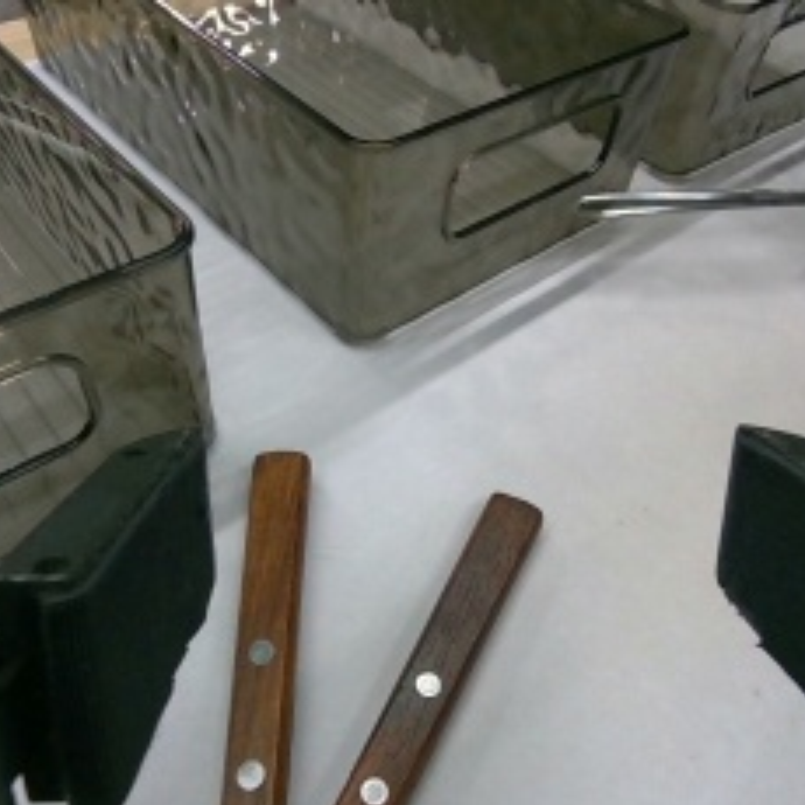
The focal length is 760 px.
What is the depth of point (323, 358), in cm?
25.6
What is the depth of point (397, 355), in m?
0.260
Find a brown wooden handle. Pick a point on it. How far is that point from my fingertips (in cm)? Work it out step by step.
Where the fingertips would meet: pixel (473, 472), depth ≈ 11.4 cm
Brown wooden handle: pixel (257, 757), depth ≈ 16.4 cm
Forward = object depth - fingertip depth = 16.4 - 11.4 = 5.0 cm
Right of the fingertips ≈ -4.3 cm
Down from the fingertips ≈ 6.5 cm
Straight-line distance = √(forward² + right² + down²) = √(5.0² + (-4.3)² + 6.5²) = 9.3 cm
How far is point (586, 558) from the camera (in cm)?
21.4
